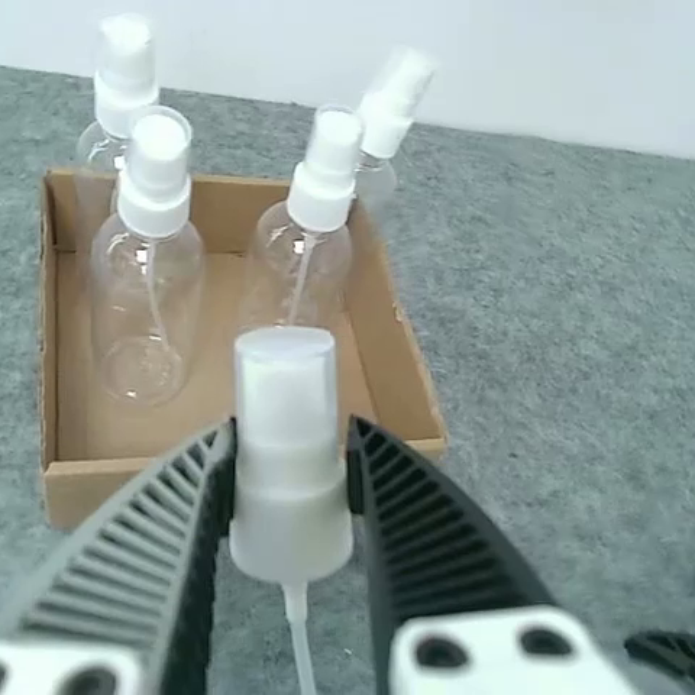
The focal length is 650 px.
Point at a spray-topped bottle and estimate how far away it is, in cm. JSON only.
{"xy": [385, 109], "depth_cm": 26.8}
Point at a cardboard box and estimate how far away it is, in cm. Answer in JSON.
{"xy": [96, 440], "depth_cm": 29.1}
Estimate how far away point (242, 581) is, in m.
0.272
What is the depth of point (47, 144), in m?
0.400
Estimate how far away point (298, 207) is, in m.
0.247
